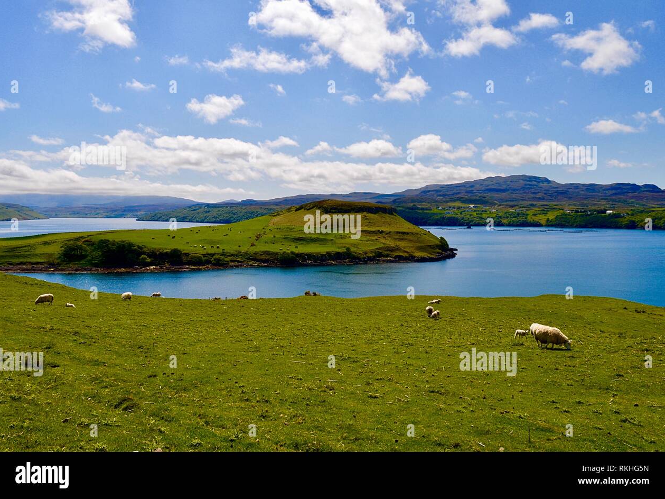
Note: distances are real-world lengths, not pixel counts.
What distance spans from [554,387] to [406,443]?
12.1m

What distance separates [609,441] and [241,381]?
17545 millimetres

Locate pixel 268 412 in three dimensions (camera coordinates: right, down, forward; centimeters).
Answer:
(-296, 758, 1643)

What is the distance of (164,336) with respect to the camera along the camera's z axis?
1126 inches

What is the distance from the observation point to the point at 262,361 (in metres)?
24.1

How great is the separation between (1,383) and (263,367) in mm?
12811

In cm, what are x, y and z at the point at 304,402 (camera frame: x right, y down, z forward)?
(-140, 766, 1776)

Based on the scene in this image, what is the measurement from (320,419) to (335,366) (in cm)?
805

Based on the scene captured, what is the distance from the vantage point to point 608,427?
15850 millimetres

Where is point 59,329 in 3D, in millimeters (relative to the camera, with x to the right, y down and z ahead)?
(-20473, 6031, 26543)

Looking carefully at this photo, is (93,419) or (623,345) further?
(623,345)

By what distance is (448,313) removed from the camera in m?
42.4

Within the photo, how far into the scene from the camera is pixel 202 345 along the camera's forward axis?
89.4 feet

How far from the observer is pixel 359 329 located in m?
34.2

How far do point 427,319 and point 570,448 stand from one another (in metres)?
25.1

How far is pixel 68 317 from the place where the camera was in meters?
31.7

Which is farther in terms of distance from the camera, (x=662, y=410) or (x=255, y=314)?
(x=255, y=314)

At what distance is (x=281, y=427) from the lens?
48.7 ft

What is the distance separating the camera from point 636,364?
81.1ft
